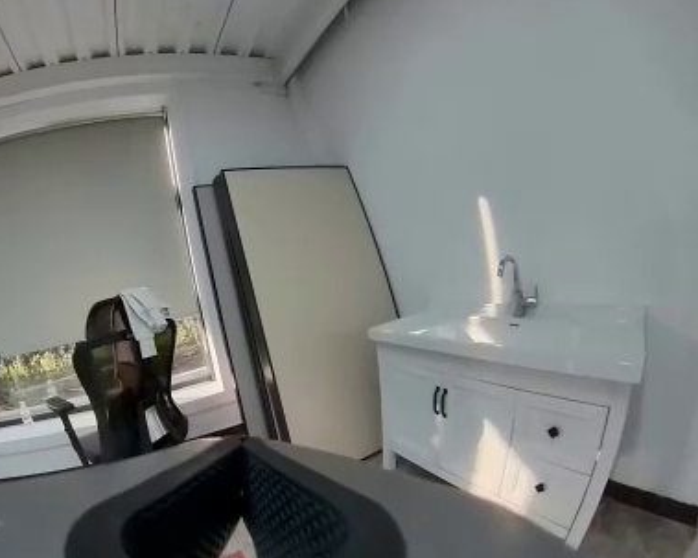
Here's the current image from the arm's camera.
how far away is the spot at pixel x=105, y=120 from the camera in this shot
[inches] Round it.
57
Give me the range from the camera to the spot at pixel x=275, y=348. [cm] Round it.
136
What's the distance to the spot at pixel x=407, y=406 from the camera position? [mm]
1265
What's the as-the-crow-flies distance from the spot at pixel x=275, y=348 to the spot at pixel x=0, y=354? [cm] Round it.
199
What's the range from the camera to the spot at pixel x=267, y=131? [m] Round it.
2.08
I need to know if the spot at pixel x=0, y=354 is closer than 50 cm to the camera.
no
